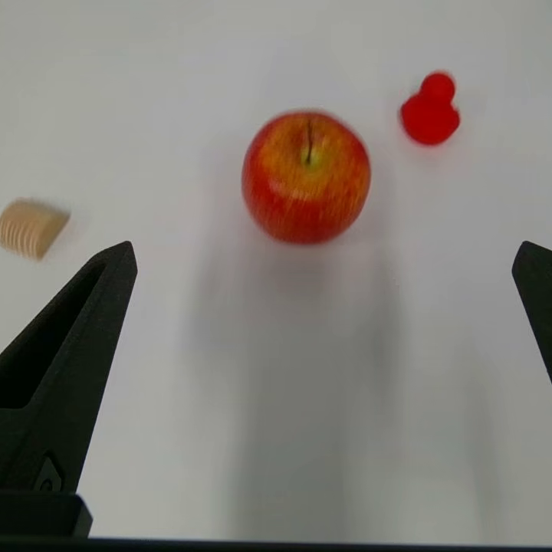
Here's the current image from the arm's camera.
> The apple at (306, 176) vs the duck at (429, 115): which is smaller in real life?
the duck
> The duck at (429, 115) is where the apple at (306, 176) has to end up. Which way does it move, left or right?
right
